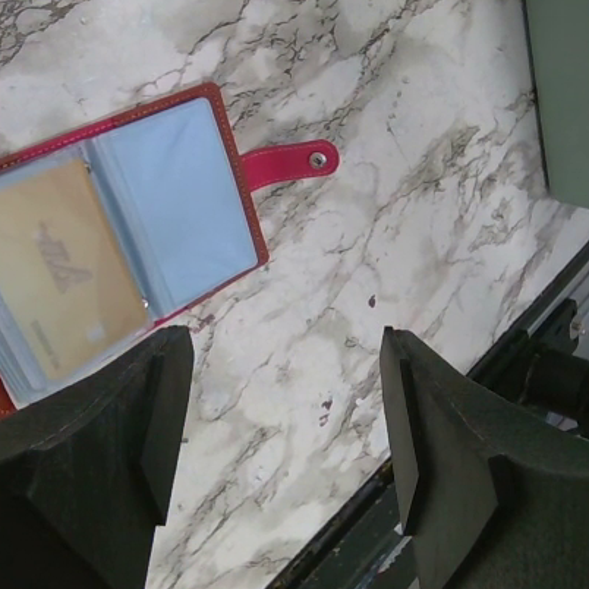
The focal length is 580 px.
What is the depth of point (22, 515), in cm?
6.3
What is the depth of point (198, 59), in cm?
28.5
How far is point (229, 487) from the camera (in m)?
0.356
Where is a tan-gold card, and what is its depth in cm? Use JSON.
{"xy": [40, 233], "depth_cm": 23.9}
